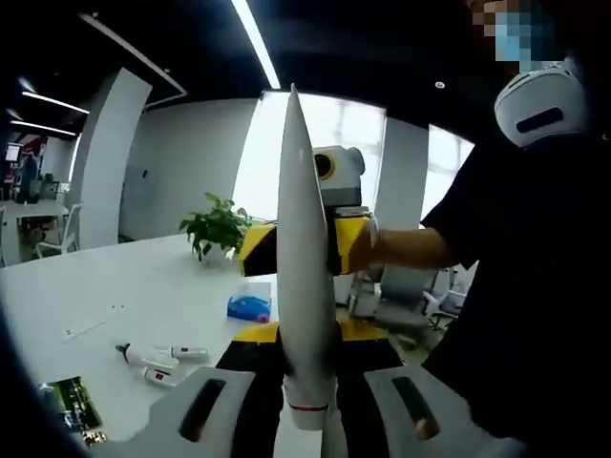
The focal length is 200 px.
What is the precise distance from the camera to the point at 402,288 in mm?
1826

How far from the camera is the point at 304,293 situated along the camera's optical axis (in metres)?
0.082

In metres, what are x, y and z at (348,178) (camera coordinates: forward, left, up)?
(0.188, -0.038, 0.048)

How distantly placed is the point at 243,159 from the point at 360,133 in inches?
62.00

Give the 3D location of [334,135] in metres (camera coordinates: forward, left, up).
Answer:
(2.405, -0.323, 1.217)

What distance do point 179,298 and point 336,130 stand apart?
252.1 cm

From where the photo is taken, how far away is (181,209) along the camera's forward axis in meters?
2.514

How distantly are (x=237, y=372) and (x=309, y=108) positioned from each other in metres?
2.882

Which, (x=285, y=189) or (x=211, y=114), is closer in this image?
(x=285, y=189)

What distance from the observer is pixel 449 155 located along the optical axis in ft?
7.674

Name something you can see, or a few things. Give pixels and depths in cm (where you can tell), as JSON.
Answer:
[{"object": "white table", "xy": [115, 286]}, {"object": "long white tube", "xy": [304, 286], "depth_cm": 8.2}, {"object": "potted plant", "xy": [218, 227], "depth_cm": 89.8}, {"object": "green printed packet", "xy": [72, 405]}]

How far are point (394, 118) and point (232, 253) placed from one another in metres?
2.647

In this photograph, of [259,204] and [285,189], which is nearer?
[285,189]

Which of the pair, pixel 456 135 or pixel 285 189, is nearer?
pixel 285 189

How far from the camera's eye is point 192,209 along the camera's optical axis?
2509 millimetres

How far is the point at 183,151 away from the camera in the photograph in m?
2.485

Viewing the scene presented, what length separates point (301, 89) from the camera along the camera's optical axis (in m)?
2.368

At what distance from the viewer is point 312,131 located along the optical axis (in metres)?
2.417
